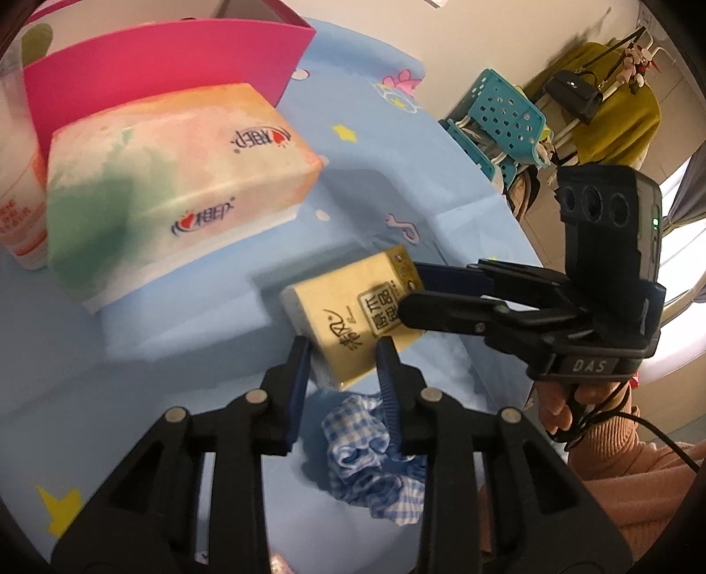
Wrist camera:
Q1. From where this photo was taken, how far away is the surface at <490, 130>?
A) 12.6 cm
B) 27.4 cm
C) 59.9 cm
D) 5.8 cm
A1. C

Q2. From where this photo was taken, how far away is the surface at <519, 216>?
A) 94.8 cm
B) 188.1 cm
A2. A

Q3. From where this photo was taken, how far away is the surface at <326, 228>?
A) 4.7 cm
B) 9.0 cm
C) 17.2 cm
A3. C

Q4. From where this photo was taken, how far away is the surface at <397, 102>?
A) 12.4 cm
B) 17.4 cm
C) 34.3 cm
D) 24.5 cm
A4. C

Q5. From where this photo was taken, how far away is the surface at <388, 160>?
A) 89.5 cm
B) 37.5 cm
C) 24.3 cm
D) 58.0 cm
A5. C

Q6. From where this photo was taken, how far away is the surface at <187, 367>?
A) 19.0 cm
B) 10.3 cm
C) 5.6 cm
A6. B

